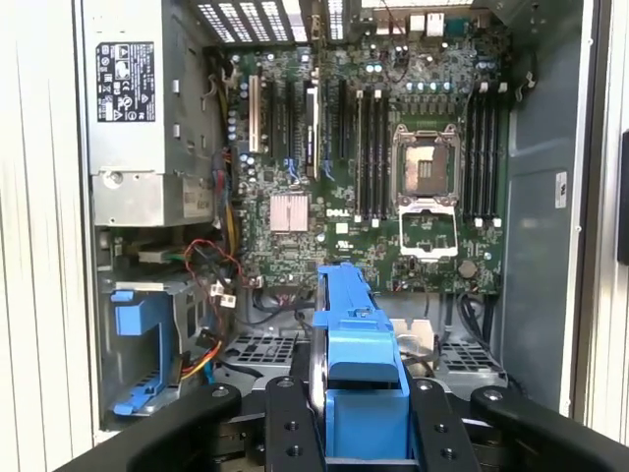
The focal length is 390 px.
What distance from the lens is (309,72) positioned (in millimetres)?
454

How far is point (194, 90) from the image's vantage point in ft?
1.257

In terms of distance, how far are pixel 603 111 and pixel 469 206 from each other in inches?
6.62

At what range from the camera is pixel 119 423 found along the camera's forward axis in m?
0.349

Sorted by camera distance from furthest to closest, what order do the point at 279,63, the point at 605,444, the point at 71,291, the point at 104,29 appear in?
the point at 71,291, the point at 279,63, the point at 104,29, the point at 605,444

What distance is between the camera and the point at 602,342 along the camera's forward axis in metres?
0.477

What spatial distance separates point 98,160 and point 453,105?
368 millimetres

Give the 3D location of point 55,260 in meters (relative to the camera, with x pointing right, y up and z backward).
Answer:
(-0.349, -0.025, -0.521)

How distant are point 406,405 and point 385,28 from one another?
43.2cm

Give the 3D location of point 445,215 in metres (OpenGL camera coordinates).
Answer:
(0.154, 0.030, -0.455)

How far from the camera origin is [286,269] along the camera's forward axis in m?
0.475

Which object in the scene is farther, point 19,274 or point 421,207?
point 19,274

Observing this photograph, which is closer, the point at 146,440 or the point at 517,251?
the point at 146,440

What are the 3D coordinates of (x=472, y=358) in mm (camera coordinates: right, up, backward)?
(174, -129, -426)

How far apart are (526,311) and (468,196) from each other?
14.0 centimetres

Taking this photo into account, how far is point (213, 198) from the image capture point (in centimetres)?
44.8

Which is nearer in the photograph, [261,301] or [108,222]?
[108,222]

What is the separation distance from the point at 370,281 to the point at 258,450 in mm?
374

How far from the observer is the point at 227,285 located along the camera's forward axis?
0.425 metres

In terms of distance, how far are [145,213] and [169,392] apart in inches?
7.38

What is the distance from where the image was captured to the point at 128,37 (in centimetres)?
31.7

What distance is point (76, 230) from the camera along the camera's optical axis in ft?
1.691

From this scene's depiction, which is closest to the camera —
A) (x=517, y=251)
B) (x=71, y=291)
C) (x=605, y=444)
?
(x=605, y=444)
